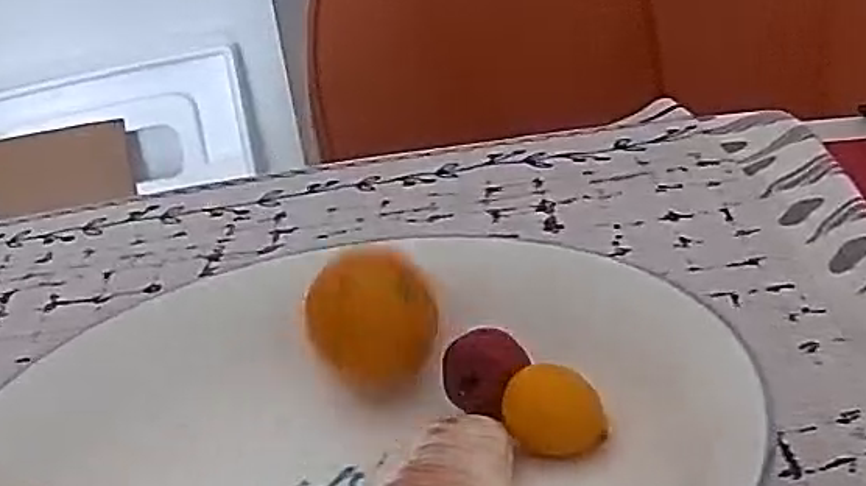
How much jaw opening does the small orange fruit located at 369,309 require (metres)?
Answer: Roughly 0.040 metres.
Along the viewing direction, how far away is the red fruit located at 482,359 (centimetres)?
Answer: Roughly 31.2 centimetres.
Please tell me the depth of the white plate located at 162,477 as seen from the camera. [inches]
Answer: Roughly 12.6 inches.
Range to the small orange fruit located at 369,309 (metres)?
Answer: Roughly 0.325 metres.
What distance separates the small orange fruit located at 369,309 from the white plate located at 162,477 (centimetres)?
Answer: Roughly 7.4 centimetres.
